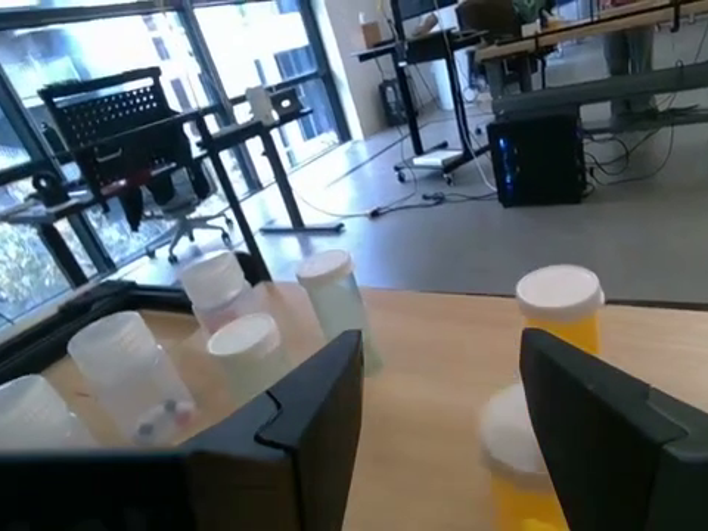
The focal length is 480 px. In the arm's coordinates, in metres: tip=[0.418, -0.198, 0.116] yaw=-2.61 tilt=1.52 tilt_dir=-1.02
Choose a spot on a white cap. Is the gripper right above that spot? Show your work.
White cap: pixel (561, 295)
Going straight down, the gripper lands: below the image
Error right in the image ≈ 0.035 m
Error up in the image ≈ 0.043 m
Image right, in the arm's axes = (cos(yaw), sin(yaw)) = (cos(-2.61), sin(-2.61)) = (-0.862, -0.507)
Image up, in the arm's axes = (-sin(yaw), cos(yaw)) = (0.507, -0.862)
Move = error right * image right + error up * image up = 0.035 * (-0.862, -0.507) + 0.043 * (0.507, -0.862) = (-0.008, -0.055) m
Target = tip + move = (0.418, -0.198) + (-0.008, -0.055) = (0.410, -0.253) m
Distance to move = sqrt((-0.008)^2 + (-0.055)^2) = 0.056 m
Lined up (within 0.02 m)? 0.056 >= 0.02, so no
